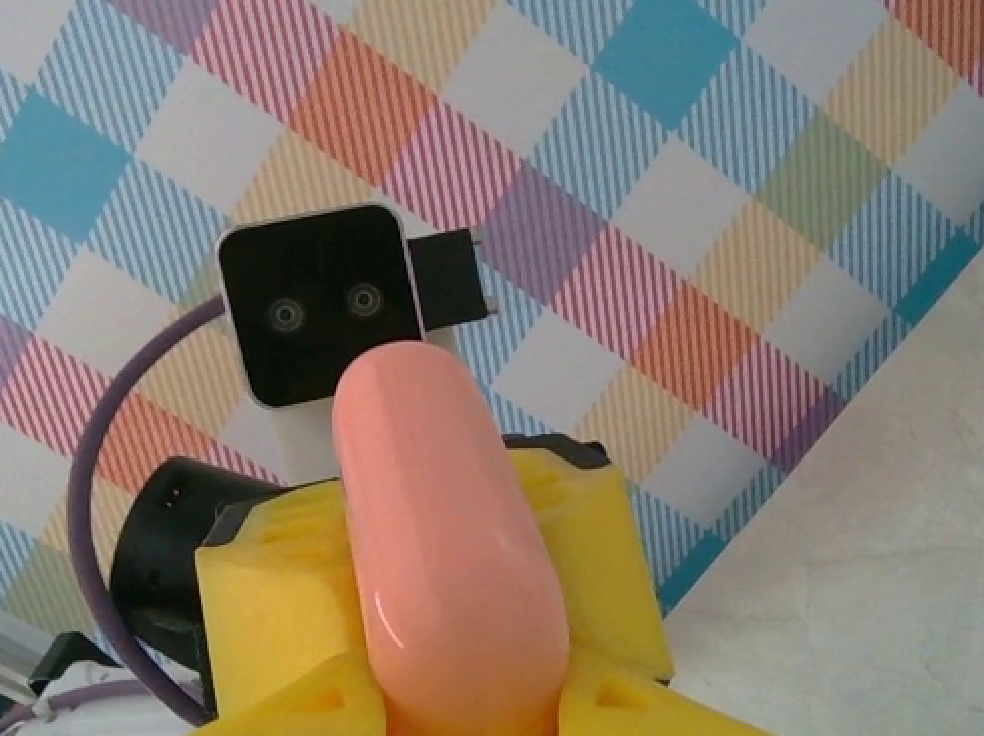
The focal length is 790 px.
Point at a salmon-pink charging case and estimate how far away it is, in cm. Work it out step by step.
Location: (457, 582)
Edges: (360, 596), (551, 564)
Apparent span = sqrt((551 - 360)**2 + (596 - 564)**2) = 194 px
Actual span ~ 2.0 cm
Distance from the camera = focal length * actual span / apparent span = 790 * 2.0 / 194 = 8.1 cm
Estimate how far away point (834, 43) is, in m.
0.636
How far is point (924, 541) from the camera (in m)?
0.524
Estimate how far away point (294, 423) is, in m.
0.184
